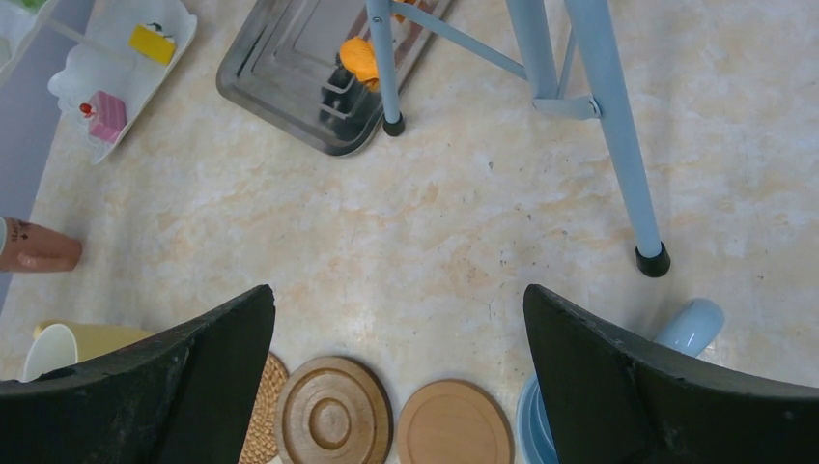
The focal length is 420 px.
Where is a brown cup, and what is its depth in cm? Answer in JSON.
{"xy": [41, 250], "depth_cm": 52.1}
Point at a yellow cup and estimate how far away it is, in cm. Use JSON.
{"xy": [70, 342], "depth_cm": 38.0}
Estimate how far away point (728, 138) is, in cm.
28.4
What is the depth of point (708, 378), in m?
0.070
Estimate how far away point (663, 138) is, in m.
0.301
